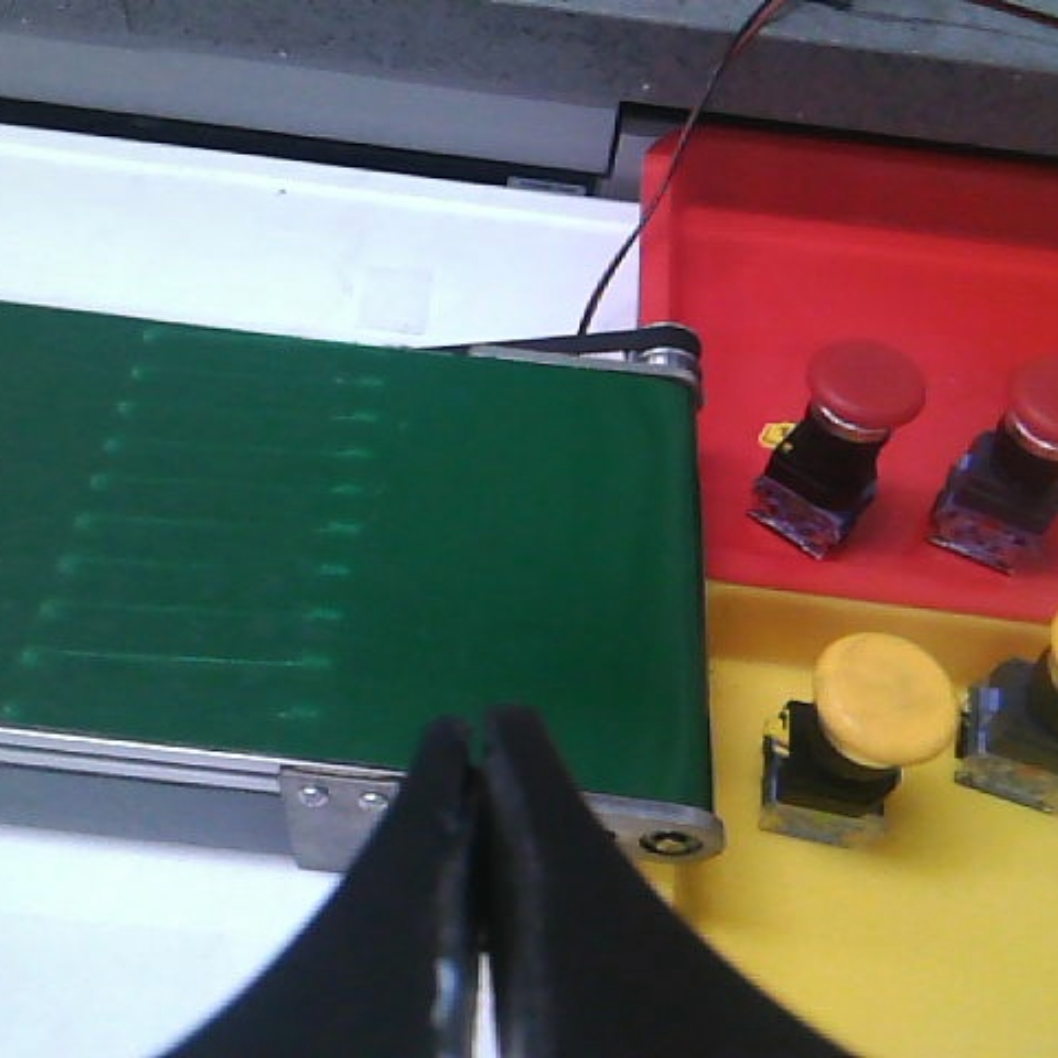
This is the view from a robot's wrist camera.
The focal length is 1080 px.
[INFO] more remote of the round yellow mushroom-cap push button @ (887, 706) and the yellow tray @ (1003, 926): yellow tray
[INFO] the round yellow mushroom-cap push button @ (887, 706) real width (millimetres): 38
